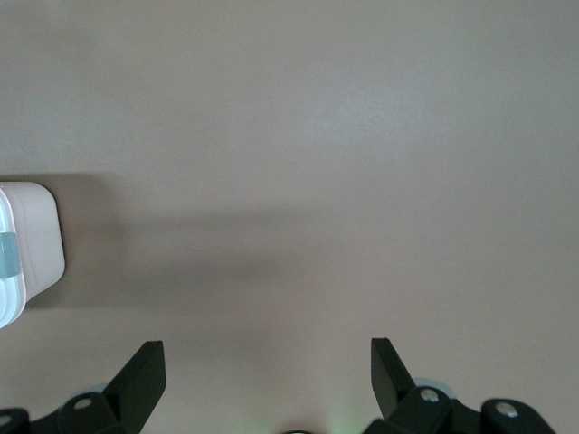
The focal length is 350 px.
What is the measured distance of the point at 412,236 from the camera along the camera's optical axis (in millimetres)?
624

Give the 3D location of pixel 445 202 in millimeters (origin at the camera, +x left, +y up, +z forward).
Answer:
(-270, 29, 611)

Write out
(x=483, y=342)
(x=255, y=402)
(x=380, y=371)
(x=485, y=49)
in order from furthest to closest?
(x=255, y=402) → (x=483, y=342) → (x=485, y=49) → (x=380, y=371)

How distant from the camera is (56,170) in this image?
63.1 cm

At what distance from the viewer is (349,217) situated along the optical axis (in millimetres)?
623

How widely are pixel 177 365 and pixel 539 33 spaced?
86.8 cm

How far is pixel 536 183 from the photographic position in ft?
1.964

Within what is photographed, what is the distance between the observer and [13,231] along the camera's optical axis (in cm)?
50.6

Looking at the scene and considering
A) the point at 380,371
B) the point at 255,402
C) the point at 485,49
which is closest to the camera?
the point at 380,371

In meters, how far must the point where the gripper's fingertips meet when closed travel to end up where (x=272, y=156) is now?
0.478

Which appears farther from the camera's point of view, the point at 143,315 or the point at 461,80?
the point at 143,315

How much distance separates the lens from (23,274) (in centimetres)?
53.1

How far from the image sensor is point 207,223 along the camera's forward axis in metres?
0.636

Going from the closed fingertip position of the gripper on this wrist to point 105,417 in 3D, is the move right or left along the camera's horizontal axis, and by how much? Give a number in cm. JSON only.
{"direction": "left", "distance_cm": 4.3}

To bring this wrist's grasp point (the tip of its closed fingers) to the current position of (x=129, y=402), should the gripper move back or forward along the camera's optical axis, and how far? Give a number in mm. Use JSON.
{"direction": "back", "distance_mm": 42}

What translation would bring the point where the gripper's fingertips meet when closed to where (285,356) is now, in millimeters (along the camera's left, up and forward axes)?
(1, -208, 512)

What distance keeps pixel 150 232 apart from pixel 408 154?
48.2cm

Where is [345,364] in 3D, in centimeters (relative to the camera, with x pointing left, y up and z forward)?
(-10.3, -28.3, 67.3)

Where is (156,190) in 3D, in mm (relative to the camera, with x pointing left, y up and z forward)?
(243, 51, 630)

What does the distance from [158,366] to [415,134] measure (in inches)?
22.11

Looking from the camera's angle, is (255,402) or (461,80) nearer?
(461,80)

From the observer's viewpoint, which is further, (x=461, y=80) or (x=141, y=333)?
(x=141, y=333)

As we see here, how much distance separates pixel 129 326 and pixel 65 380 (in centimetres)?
18.9

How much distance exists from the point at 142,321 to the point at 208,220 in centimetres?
24.4

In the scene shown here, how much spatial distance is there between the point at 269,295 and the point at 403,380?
21.85 inches

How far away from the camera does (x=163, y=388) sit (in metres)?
0.167

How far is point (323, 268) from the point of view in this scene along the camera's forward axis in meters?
0.641
